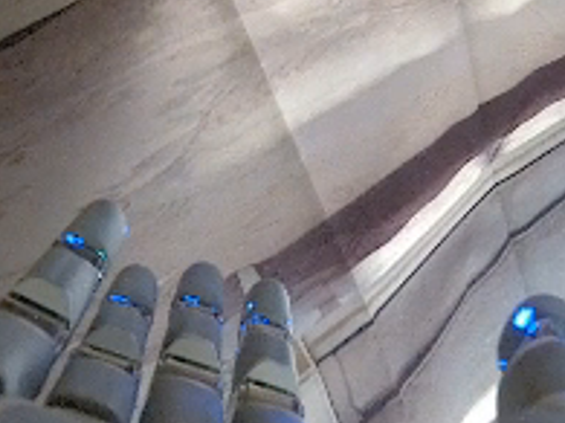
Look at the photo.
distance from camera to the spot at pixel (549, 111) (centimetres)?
62.7 centimetres
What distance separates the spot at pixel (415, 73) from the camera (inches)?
19.5 inches
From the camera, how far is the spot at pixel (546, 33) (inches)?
24.3 inches
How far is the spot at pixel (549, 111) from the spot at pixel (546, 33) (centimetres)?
6.6 centimetres
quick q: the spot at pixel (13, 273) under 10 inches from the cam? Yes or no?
No
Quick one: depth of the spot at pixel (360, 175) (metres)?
0.437 metres
